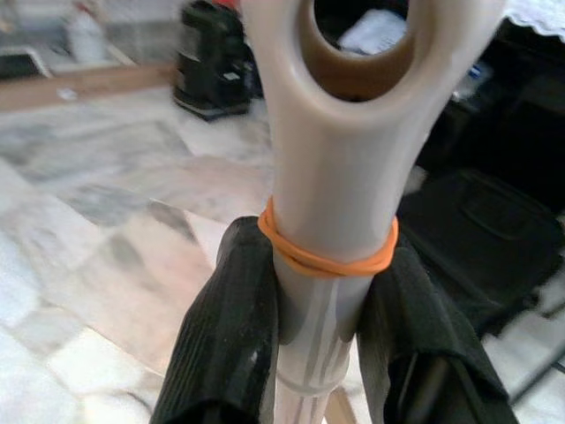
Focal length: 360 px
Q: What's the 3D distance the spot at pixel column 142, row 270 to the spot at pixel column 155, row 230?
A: Just about 144 mm.
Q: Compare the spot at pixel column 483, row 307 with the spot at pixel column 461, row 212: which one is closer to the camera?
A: The spot at pixel column 483, row 307 is nearer.
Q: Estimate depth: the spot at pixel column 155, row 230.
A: Looks like 1049 mm.
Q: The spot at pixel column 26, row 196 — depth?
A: 1063 mm, roughly.
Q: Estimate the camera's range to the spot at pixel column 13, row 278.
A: Close to 874 mm.
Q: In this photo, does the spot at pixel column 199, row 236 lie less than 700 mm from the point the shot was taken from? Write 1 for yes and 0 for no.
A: 0
